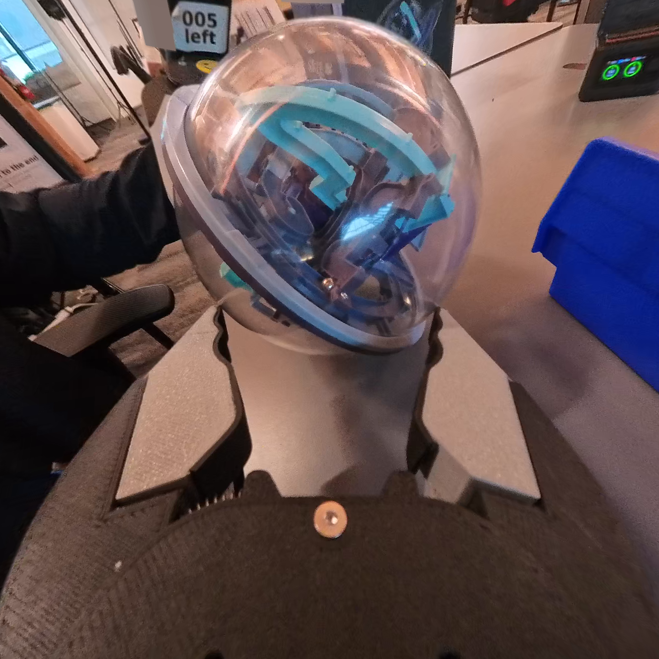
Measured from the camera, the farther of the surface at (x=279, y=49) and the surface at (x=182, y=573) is the surface at (x=279, y=49).
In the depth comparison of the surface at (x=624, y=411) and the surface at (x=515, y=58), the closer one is the surface at (x=624, y=411).
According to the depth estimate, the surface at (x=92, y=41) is four hundred twenty-five centimetres from the camera.
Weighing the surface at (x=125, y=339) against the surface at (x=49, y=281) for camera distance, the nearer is the surface at (x=49, y=281).
